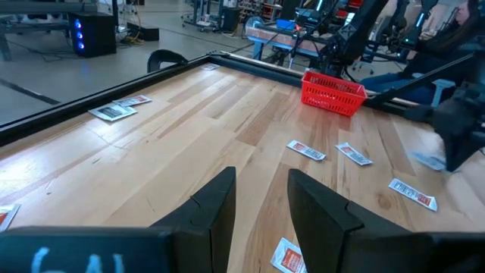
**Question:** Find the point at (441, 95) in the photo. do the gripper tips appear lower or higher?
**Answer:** In the photo, the gripper tips appear lower than the point at (441, 95).

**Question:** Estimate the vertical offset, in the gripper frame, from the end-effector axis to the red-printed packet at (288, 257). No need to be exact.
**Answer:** Shift 14 centimetres down.

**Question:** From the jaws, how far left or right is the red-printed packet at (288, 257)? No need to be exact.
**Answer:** From here, 3 centimetres right.

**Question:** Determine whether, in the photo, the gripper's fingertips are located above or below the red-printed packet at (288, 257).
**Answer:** The gripper's fingertips appear above the red-printed packet at (288, 257) in the photo.

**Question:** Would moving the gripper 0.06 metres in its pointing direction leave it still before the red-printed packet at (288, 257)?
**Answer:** Yes

